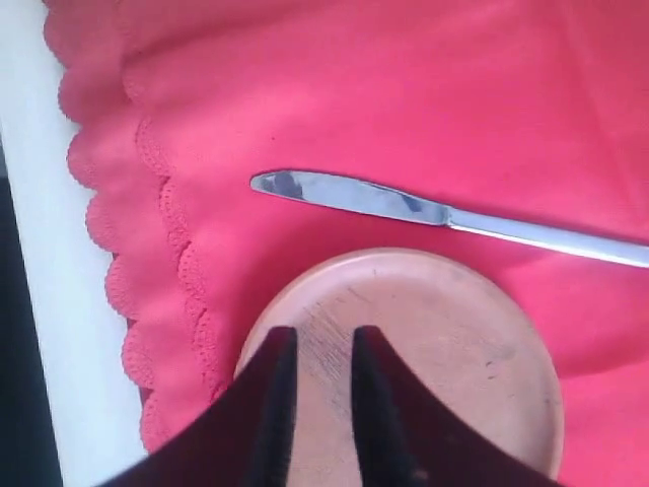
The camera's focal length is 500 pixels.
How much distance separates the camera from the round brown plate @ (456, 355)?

Looks like 0.227 m.

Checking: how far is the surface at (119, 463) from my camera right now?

It's about 0.249 m away.

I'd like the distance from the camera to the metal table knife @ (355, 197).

Estimated at 0.256 m.

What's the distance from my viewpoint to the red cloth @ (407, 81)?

Somewhere near 0.268 m.

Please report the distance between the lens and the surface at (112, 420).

The surface at (112, 420) sits about 0.252 m away.

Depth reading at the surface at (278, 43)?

About 0.270 m.

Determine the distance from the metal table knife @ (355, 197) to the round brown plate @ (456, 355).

Approximately 0.090 m.

